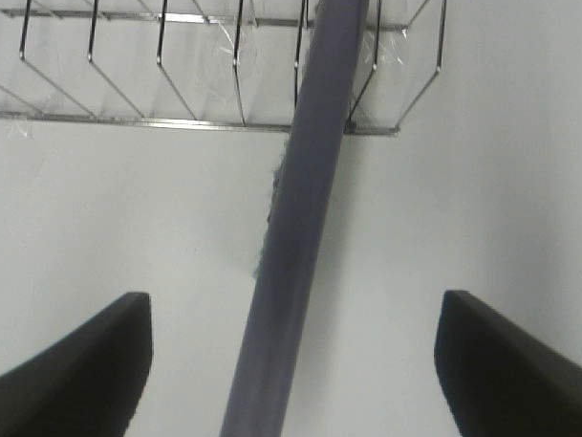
Prompt: Give me the direct distance from the surface at [246, 263] to the surface at [388, 377]. Report lengths in centimeters. Tell me briefly.
Response: approx 13 cm

Prompt: Camera-to-surface at [22, 264] range in centimeters? Tell me briefly.
Response: Close to 35 cm.

Prompt: Given 70 cm, is the surface at [440, 101] nearer the camera than that?
Response: yes

Prompt: What distance separates the surface at [415, 414] from the camera in centimeters? Tell me briefly.
Response: 35 cm or so.

Prompt: The surface at [4, 416] or the surface at [246, 263]: which one is nearer the camera? Tell me briefly.
Response: the surface at [4, 416]

Prompt: From the camera's point of view, is the surface at [8, 309] more than 60 cm away?
Response: no

Prompt: What distance separates the surface at [388, 377] from the camera in centimeters? Tell me briefly.
Response: Around 35 cm.

